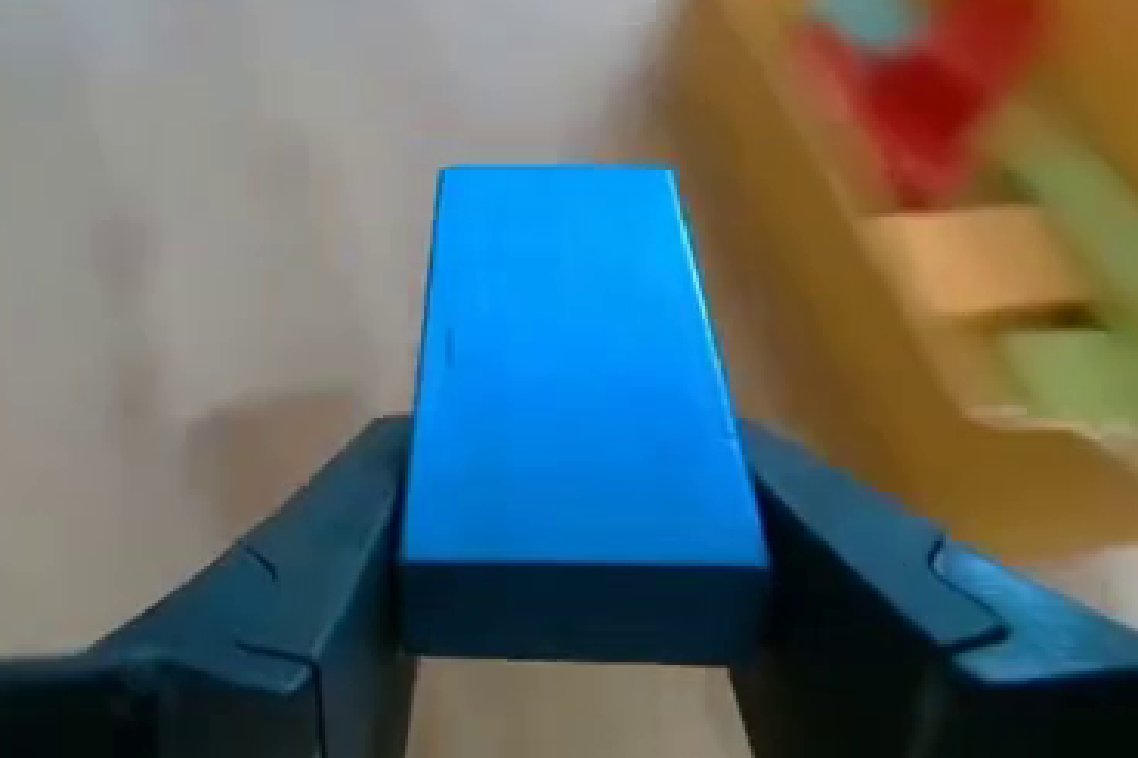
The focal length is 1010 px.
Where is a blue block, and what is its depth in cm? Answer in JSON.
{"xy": [586, 549], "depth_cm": 7.9}
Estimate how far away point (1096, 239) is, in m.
0.273
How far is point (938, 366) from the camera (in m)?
0.208
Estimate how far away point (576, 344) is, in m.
0.098
